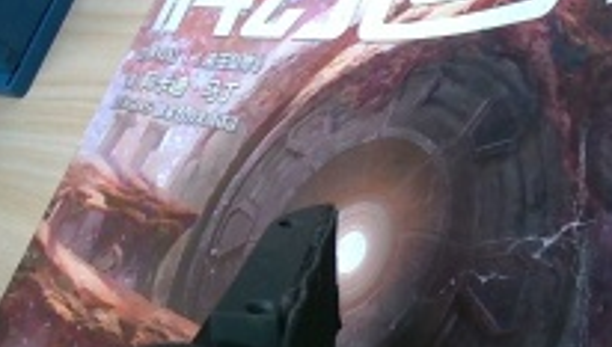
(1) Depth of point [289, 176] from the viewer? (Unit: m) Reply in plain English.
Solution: Looks like 0.148 metres.
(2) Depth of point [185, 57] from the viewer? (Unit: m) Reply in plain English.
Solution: Looks like 0.202 metres.
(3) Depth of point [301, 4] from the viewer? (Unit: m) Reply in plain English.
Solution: Looks like 0.177 metres.
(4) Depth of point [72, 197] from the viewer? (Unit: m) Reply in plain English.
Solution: Looks like 0.207 metres.
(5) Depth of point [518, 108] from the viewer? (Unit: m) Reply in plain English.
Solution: Looks like 0.100 metres.
